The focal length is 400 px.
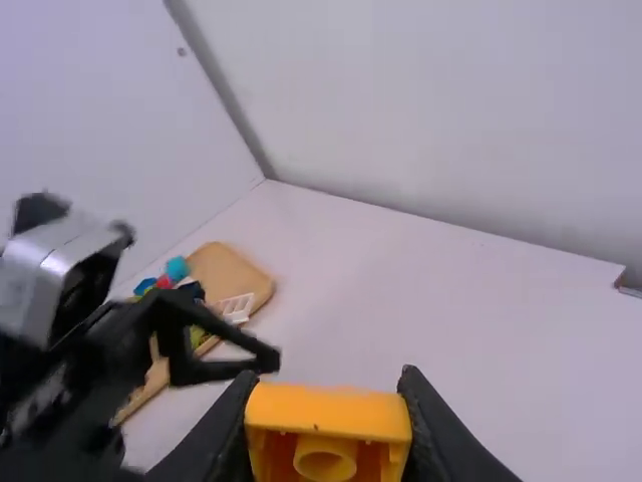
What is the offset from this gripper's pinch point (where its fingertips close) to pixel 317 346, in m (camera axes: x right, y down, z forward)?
(-0.006, 0.072, 0.323)

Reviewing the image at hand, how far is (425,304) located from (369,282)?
0.08 meters

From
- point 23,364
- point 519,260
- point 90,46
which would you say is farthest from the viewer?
point 90,46

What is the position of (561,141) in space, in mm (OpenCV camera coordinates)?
(207, -91, 338)

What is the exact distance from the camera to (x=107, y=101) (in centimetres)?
68.8

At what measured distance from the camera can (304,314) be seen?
468 mm

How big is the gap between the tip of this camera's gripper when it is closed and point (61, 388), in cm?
15.0

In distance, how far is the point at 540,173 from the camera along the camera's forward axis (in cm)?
37.5

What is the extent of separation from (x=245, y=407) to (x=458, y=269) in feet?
1.25

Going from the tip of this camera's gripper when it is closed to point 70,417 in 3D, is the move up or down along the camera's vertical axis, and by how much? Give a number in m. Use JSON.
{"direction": "down", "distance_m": 0.043}

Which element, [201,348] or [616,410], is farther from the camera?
[201,348]

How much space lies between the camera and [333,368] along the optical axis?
38.5 centimetres

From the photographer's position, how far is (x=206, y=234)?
80.0 cm

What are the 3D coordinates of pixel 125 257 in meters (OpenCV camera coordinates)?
(-0.383, 0.023, 0.763)

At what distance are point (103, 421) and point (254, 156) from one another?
775 mm

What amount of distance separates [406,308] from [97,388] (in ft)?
0.96

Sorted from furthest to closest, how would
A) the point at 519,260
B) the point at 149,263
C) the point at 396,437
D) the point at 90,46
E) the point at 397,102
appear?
the point at 149,263 → the point at 90,46 → the point at 397,102 → the point at 519,260 → the point at 396,437

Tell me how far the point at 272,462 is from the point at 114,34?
0.80m

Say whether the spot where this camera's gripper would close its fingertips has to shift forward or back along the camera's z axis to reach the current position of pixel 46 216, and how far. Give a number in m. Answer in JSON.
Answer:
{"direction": "forward", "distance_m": 0.062}

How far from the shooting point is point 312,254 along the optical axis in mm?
569

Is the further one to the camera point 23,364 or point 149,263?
point 149,263

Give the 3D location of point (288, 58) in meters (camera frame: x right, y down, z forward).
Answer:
(-0.050, -0.276, 0.579)

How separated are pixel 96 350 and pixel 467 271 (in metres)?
0.34

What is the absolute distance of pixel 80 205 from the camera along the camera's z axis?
694mm

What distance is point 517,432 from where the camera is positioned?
270mm

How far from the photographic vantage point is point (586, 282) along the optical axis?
0.34 metres

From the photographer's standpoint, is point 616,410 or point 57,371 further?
point 616,410
